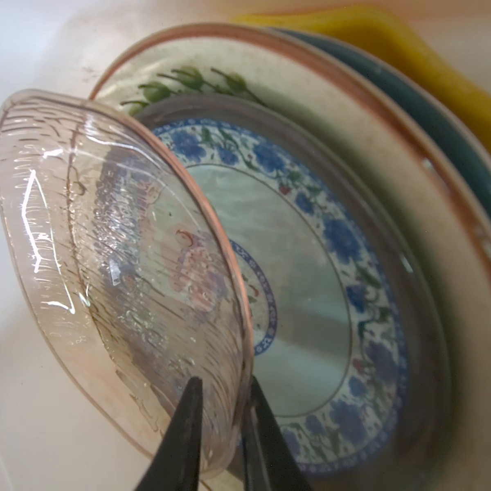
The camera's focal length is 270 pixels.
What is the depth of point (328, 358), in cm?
9.4
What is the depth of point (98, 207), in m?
0.115
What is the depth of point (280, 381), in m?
0.113
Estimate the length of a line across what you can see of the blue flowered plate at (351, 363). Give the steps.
Real span ≈ 10.5 cm
Edge pixels: (234, 97), (398, 458)
Span in pixels = √((398 - 234)² + (458 - 97)²) = 397 px
